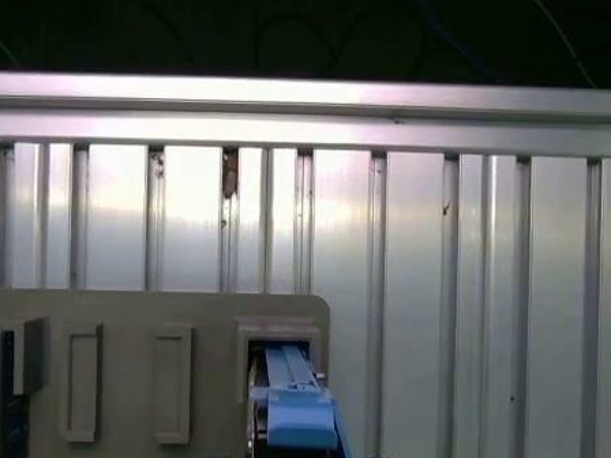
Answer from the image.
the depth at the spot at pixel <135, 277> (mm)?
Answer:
~282 mm.
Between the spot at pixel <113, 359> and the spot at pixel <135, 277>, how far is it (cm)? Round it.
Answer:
~4 cm.
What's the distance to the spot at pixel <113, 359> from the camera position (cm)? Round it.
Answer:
~27 cm.
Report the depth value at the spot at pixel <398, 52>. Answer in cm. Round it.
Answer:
~119 cm.
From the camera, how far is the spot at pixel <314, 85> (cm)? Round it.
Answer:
~30 cm.
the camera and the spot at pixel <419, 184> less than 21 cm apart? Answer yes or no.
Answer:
No.
